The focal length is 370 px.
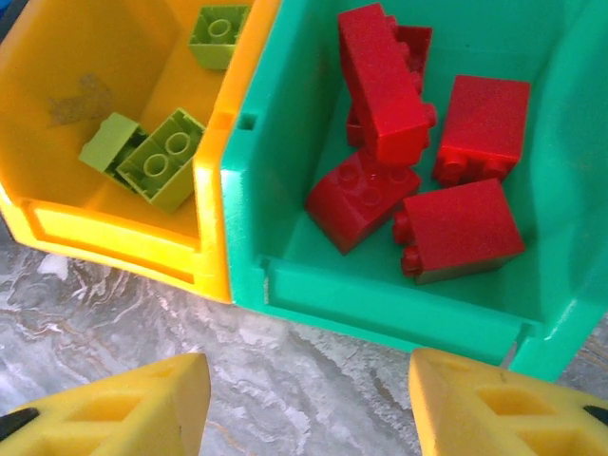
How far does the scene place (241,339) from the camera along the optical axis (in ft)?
0.596

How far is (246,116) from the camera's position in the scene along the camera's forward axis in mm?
125

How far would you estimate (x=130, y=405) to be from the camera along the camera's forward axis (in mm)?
71

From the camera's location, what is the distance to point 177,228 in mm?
202

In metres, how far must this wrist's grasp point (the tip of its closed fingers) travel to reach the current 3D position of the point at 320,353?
0.083

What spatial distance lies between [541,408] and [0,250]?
11.09 inches

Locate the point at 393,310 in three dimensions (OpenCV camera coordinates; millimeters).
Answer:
(32, 29, 132)

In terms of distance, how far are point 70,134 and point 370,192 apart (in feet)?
0.509

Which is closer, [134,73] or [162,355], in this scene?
[162,355]

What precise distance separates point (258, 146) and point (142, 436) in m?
0.088

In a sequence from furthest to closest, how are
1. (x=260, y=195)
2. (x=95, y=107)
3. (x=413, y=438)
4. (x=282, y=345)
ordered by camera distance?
1. (x=95, y=107)
2. (x=282, y=345)
3. (x=413, y=438)
4. (x=260, y=195)

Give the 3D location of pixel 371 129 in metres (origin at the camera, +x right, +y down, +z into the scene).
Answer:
(0.026, -0.038, 0.144)

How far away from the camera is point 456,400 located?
0.218ft

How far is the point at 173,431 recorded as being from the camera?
0.235 ft

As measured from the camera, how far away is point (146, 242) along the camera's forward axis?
0.158 meters

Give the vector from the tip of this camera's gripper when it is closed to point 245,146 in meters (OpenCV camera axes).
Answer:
(-0.020, -0.062, 0.027)

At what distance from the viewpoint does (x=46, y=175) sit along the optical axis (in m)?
0.182

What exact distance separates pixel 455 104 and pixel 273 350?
0.458ft

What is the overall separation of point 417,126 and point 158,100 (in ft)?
0.566

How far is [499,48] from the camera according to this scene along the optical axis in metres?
0.187

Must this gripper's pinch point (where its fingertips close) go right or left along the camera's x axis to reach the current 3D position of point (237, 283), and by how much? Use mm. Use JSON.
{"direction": "left", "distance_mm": 28}

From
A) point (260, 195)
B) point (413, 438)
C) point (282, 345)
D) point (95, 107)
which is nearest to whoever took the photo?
point (260, 195)

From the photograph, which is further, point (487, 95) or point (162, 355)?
point (162, 355)

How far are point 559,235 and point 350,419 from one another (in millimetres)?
111

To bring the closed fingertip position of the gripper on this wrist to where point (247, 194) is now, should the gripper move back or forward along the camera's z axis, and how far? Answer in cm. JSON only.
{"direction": "forward", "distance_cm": 3.0}

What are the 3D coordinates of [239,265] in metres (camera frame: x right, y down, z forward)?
(-0.025, 0.014, 0.139)

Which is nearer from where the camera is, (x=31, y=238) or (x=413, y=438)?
(x=413, y=438)
